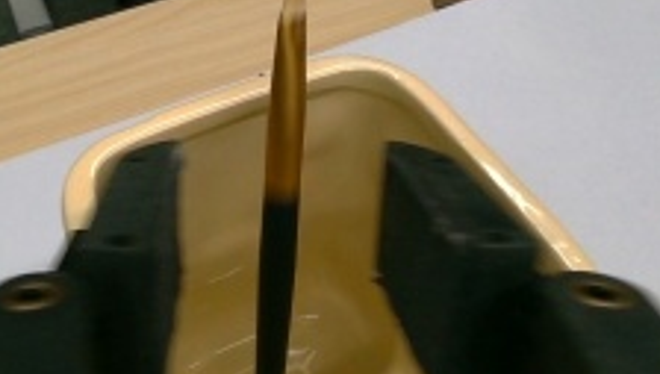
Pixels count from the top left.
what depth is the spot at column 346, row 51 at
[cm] Roughly 31.9 cm.
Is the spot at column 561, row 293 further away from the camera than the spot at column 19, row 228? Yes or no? No.
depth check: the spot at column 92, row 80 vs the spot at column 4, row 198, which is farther The spot at column 92, row 80.
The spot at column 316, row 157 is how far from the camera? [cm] Roughly 16.5 cm.
